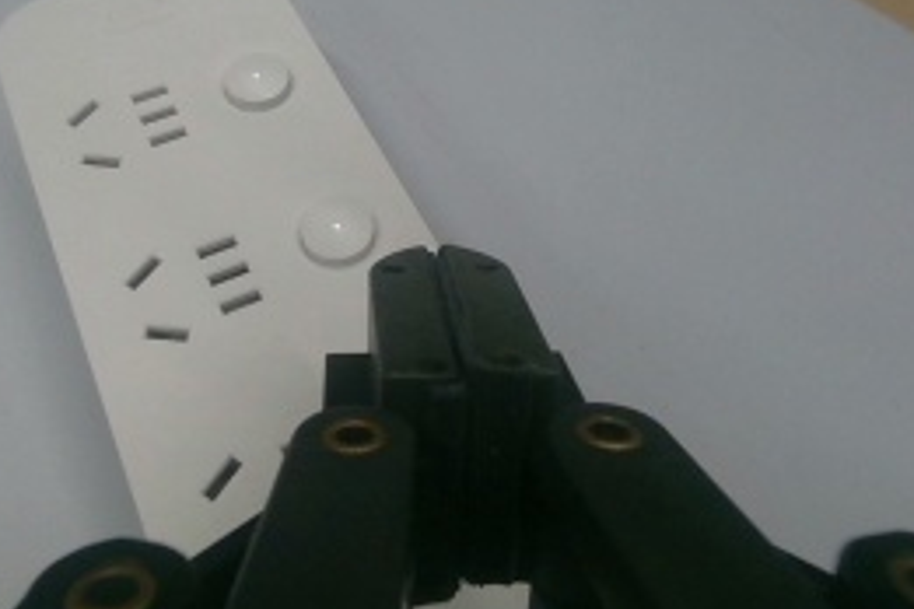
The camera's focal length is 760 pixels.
Query: Reading the image from its left edge, does the strip come later than the round switch button near (337, 229)?
[A] no
[B] yes
Result: A
Query: Suppose a toss meant for the round switch button near (337, 229) hit the strip instead. Did it go wide to the right or left of the target, as seen by the camera?
[A] right
[B] left
Result: B
